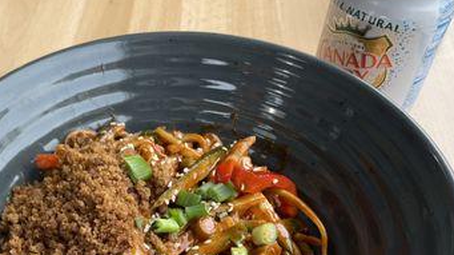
Prompt: How wide is the red bell pepper strip at <256, 182>, so I know how far to open the claw?
Response: 0.009 m

Prompt: How far does the red bell pepper strip at <256, 182> lie from the point of view of this shot?
A) 0.352 m
B) 0.743 m
C) 1.569 m
Response: A)

